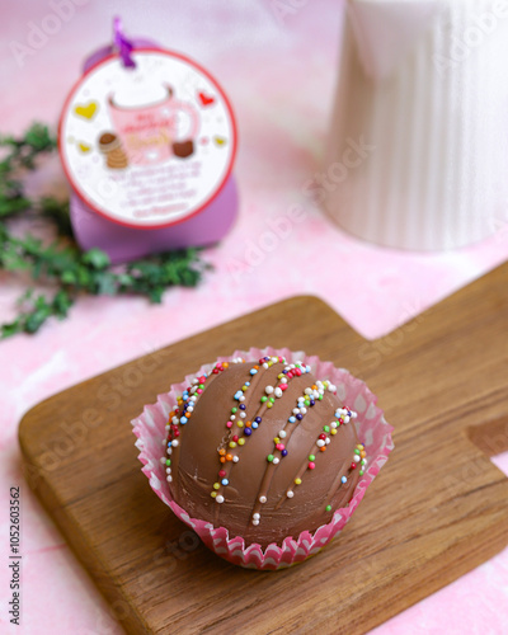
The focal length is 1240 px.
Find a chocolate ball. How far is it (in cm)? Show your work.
Location: (263, 451)
Edge pixels: (169, 436), (362, 466)
Apparent size = sqrt((362 - 169)^2 + (466 - 436)^2) = 195 px
Physical size ≈ 5.7 cm
Depth = focal length * physical size / apparent size = 1240 * 5.7 / 195 = 36.2 cm
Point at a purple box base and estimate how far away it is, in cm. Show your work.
Location: (155, 238)
Edge pixels: (76, 238), (234, 219)
Apparent size = sqrt((234 - 76)^2 + (238 - 219)^2) = 159 px
Physical size ≈ 6.3 cm
Depth = focal length * physical size / apparent size = 1240 * 6.3 / 159 = 49.1 cm
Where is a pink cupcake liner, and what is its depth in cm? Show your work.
Location: (290, 545)
Edge pixels: (153, 487), (389, 438)
Apparent size = sqrt((389 - 153)^2 + (487 - 438)^2) = 241 px
Physical size ≈ 7.4 cm
Depth = focal length * physical size / apparent size = 1240 * 7.4 / 241 = 38.1 cm
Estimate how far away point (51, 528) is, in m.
0.404
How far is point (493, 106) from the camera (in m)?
0.472
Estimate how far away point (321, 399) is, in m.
0.371
